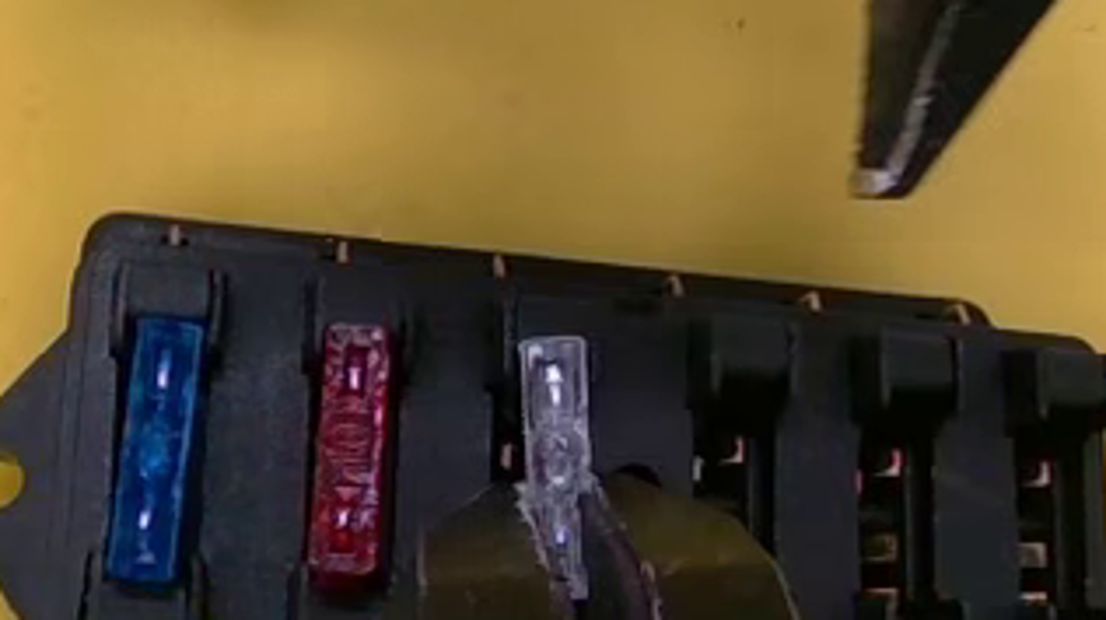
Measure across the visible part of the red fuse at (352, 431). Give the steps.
Real size ~ 2.2 cm
Edge pixels: (344, 591), (358, 329)
Apparent size = sqrt((358 - 344)**2 + (591 - 329)**2) = 262 px
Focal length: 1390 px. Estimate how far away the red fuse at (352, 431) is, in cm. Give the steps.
Depth = focal length * real size / apparent size = 1390 * 2.2 / 262 = 11.7 cm
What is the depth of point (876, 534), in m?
0.13
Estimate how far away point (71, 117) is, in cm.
13.8
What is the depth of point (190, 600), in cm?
11.1
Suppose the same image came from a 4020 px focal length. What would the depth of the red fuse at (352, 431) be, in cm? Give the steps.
Depth = focal length * real size / apparent size = 4020 * 2.2 / 262 = 33.8 cm
